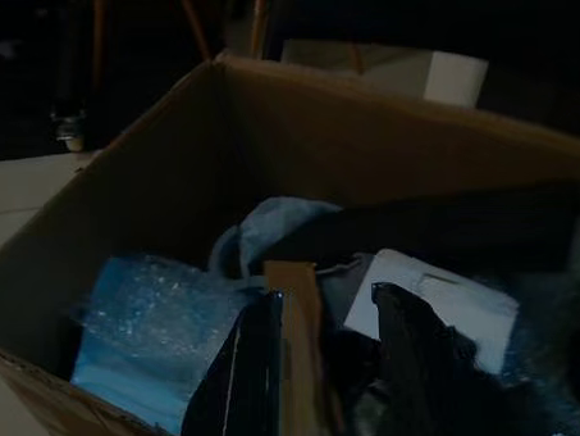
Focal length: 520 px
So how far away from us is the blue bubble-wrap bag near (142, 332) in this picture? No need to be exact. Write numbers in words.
three hundred fifty-five millimetres
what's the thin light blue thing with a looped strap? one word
mask
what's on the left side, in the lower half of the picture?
a blue bubble-wrapped package
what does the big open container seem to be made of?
it looks like it's made of brown cardboard.
